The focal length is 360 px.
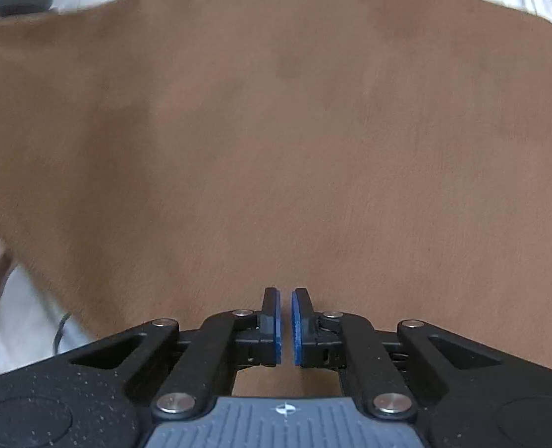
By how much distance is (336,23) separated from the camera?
0.784 feet

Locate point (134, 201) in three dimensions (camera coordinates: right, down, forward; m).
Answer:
(-0.086, -0.013, 0.211)

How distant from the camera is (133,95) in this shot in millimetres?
244

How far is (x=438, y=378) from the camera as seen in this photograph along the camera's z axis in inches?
2.43

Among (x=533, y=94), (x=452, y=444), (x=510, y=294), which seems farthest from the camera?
(x=533, y=94)

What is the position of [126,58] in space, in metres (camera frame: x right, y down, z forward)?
(-0.124, -0.134, 0.261)

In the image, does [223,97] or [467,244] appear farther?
[223,97]

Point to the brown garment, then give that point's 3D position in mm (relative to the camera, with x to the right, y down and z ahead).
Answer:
[316,131], at (24, -54, 209)

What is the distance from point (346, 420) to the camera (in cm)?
5.3

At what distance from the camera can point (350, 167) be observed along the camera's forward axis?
0.648 feet

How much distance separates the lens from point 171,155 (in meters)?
0.220

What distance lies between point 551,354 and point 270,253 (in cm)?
15.9

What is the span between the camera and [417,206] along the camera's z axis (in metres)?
0.183

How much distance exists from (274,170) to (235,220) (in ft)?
0.116

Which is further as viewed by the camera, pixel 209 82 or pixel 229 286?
pixel 209 82

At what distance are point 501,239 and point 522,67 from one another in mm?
135

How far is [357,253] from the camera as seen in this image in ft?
0.591

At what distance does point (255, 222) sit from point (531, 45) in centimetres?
24.1
